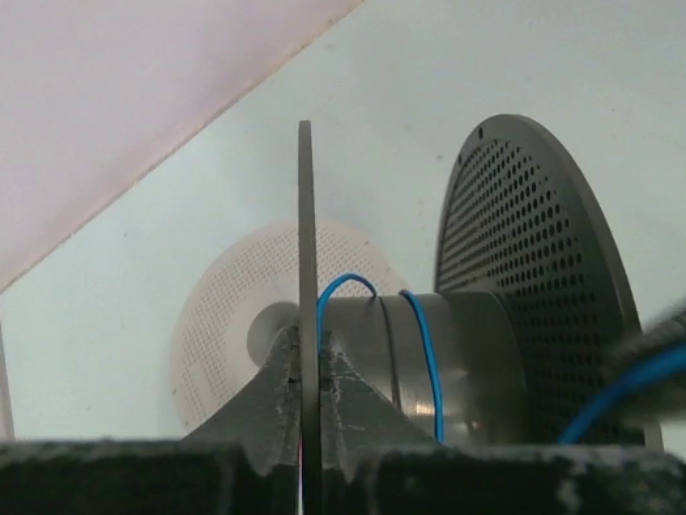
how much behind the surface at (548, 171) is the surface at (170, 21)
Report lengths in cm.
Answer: The difference in camera distance, the surface at (170, 21) minus the surface at (548, 171), is 43.3 centimetres.
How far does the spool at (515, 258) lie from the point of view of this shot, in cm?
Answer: The scene depth at the spool at (515, 258) is 17.6 centimetres.
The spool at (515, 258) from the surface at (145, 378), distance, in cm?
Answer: The vector from the spool at (515, 258) to the surface at (145, 378) has a length of 45.4 centimetres.
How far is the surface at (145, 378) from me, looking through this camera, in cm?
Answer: The surface at (145, 378) lies at roughly 53.9 centimetres from the camera.
